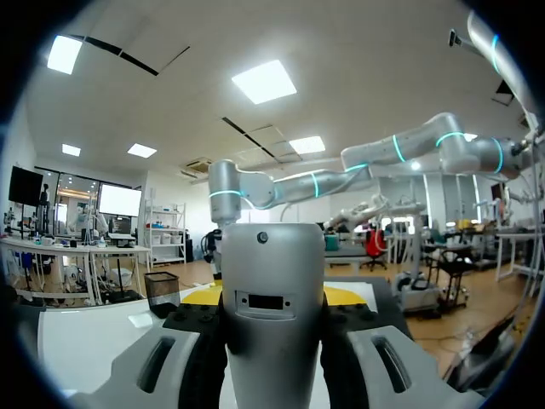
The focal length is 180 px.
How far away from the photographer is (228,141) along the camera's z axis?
125.04 inches

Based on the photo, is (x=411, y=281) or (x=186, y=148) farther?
(x=186, y=148)

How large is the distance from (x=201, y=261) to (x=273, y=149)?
396.1 centimetres

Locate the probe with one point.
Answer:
[272,342]

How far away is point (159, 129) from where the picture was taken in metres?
2.415

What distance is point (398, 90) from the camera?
1.535 m

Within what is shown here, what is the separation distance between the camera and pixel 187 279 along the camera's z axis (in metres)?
3.044

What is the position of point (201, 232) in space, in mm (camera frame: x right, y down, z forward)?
(-2422, 698, 5448)

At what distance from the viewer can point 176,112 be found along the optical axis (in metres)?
2.094

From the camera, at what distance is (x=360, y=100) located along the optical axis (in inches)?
76.55

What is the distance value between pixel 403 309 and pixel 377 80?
2624 mm

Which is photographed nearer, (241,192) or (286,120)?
(241,192)

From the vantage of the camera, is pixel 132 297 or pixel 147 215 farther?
pixel 147 215

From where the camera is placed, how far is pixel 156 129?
93.91 inches

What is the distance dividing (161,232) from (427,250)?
697.0cm

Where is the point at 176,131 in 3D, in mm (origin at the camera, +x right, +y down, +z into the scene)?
(-1733, -1373, 2573)

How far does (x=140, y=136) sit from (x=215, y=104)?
5.692 feet

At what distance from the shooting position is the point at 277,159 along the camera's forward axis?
4144 millimetres
